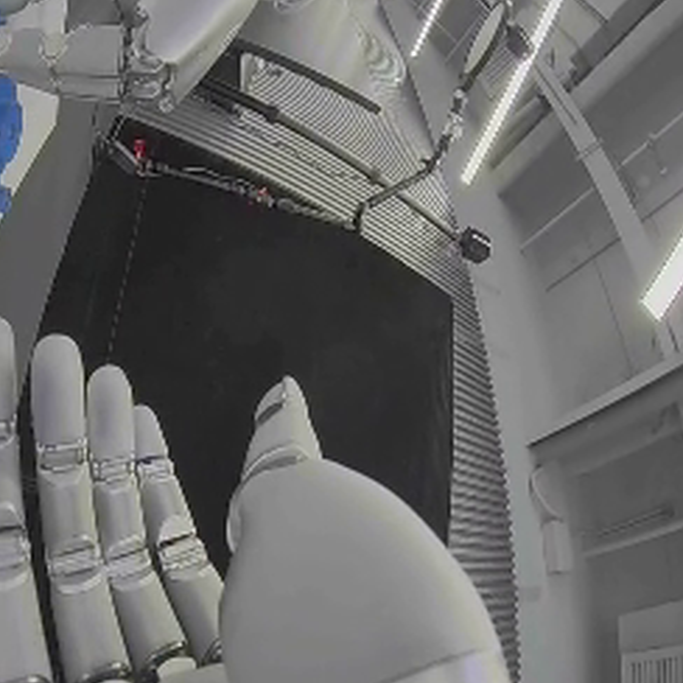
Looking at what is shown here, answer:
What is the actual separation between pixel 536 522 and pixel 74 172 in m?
2.365

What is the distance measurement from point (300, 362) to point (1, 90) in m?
0.861

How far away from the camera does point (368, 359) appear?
1.161m

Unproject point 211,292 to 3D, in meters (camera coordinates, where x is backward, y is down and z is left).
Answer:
(-0.893, -0.103, 0.315)

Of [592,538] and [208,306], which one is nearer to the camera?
[208,306]

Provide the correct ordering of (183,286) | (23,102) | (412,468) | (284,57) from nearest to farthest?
(23,102)
(284,57)
(183,286)
(412,468)

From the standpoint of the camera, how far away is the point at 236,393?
0.854 m

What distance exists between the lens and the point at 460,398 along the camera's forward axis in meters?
1.633

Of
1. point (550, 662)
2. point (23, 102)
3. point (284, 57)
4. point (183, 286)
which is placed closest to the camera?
point (23, 102)

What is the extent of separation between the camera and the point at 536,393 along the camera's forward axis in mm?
2425

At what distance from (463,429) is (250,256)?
106.9 cm

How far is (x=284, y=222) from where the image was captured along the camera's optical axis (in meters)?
1.114

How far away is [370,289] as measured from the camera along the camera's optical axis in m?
1.271

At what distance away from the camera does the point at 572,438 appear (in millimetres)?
2202

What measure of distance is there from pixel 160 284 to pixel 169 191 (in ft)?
0.739

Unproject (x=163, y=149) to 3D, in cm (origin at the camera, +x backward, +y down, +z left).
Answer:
(-87.0, -41.5, 43.3)

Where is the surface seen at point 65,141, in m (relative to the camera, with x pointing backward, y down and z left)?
(-0.378, -0.224, 0.332)

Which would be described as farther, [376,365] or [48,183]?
[376,365]

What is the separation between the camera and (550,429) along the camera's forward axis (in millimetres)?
2256

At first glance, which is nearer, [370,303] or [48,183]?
[48,183]

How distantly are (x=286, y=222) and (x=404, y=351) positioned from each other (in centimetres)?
51.2

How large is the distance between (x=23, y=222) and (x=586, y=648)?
2920mm

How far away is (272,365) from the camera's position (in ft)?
3.079
